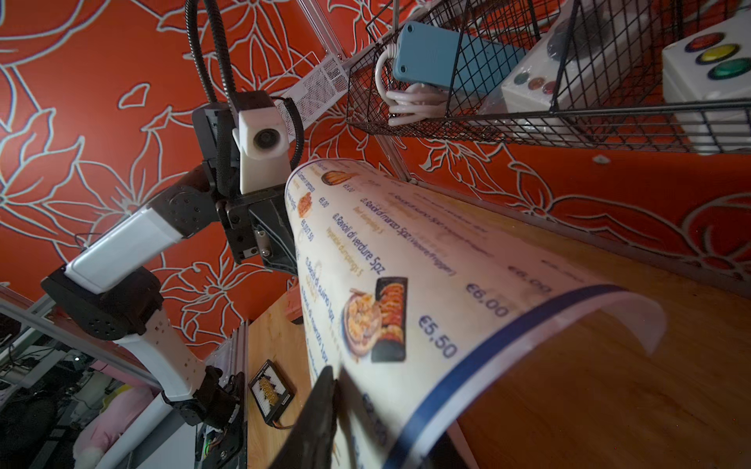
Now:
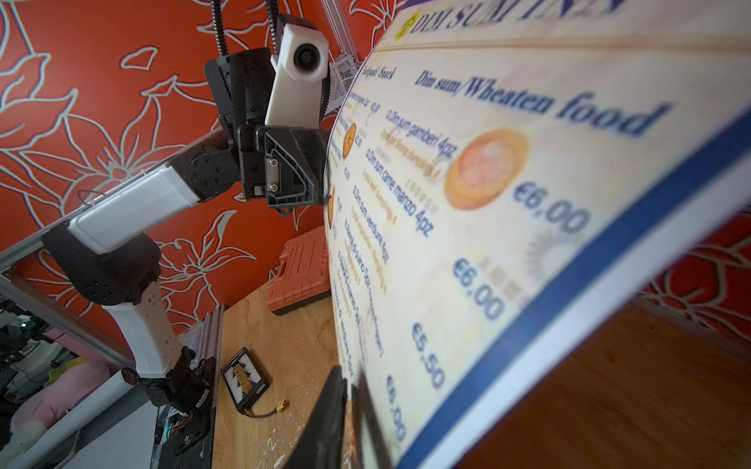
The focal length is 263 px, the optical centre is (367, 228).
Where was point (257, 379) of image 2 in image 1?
[282, 390]
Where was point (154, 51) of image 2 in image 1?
[146, 86]
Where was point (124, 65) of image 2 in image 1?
[122, 105]
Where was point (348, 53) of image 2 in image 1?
[333, 52]
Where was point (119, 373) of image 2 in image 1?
[159, 395]
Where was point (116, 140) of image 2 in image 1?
[125, 178]
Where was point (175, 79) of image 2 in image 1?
[170, 110]
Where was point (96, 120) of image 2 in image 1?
[105, 162]
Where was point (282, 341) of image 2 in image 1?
[303, 349]
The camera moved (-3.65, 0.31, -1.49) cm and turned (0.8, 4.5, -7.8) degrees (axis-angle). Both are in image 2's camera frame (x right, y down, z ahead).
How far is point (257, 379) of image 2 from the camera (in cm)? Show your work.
Match in image 1: (282, 390)
Lens distortion: small, but non-square pixels can throw off triangulation
Estimated depth ~ 56.6 cm
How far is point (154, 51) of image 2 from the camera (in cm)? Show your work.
Match in image 1: (146, 86)
Lens distortion: small, but non-square pixels can throw off triangulation
Estimated depth ~ 61.5 cm
